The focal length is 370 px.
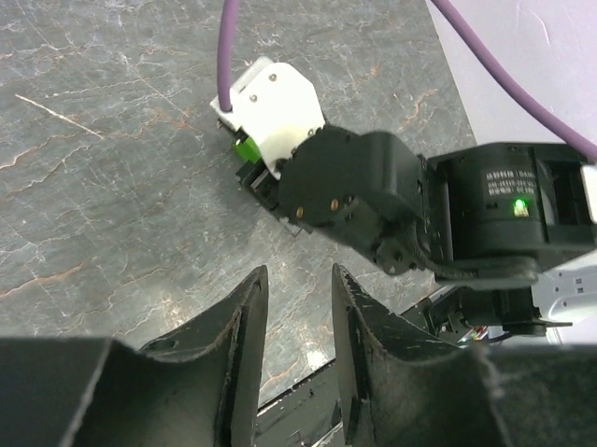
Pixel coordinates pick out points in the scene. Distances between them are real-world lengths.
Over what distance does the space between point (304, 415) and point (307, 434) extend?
0.062 feet

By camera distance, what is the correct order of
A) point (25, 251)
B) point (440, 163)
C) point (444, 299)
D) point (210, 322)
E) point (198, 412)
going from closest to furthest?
point (198, 412) → point (210, 322) → point (440, 163) → point (25, 251) → point (444, 299)

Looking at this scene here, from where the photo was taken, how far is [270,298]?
0.394 meters

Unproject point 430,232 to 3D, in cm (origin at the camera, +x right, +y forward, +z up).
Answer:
(7.6, 20.9, -0.5)

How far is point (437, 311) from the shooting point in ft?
1.776

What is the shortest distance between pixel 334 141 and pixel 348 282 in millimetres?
99

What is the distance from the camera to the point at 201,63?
409 mm

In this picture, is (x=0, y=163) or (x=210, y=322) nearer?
(x=210, y=322)

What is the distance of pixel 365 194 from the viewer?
0.178 m

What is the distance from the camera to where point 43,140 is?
0.996ft

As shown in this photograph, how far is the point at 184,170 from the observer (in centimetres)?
37.0

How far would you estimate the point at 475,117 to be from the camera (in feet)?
2.535

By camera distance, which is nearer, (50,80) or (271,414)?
(50,80)

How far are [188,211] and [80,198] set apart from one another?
0.303 feet

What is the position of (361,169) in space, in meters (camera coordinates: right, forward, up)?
(0.031, 0.181, 0.027)

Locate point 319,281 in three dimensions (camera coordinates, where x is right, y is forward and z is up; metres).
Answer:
(0.026, 0.438, -0.069)

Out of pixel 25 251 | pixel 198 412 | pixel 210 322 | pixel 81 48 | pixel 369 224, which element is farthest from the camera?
pixel 81 48

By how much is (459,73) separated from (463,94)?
0.157 ft

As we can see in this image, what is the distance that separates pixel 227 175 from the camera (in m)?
0.397

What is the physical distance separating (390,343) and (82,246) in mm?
302

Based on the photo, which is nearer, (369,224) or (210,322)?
(210,322)

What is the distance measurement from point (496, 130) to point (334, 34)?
1.375 feet

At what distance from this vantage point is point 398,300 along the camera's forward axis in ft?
1.677
